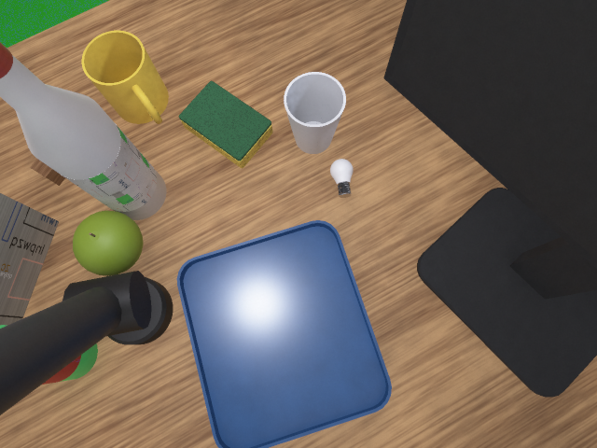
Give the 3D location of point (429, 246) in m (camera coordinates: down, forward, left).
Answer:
(0.029, 0.549, -0.167)

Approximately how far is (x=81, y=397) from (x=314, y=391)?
11.08 inches

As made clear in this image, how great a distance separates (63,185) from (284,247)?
1.047ft

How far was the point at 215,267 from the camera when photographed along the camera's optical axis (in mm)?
550

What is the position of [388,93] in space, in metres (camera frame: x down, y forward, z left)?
(-0.186, 0.616, -0.129)

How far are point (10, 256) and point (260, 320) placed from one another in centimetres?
30.3

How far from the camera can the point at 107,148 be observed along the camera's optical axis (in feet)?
1.357

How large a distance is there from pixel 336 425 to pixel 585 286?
0.987ft

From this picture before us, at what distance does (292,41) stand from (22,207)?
1.406 ft

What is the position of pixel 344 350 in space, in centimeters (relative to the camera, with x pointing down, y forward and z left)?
(15.3, 52.1, -5.6)

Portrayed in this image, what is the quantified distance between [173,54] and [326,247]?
372mm

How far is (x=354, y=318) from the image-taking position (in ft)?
1.741

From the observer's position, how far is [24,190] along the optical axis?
23.06 inches

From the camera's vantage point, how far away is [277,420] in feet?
1.645

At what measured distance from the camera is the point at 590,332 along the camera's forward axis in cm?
51.6

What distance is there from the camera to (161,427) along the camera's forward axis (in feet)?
1.654

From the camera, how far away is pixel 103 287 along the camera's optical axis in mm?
426

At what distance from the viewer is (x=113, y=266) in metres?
0.501
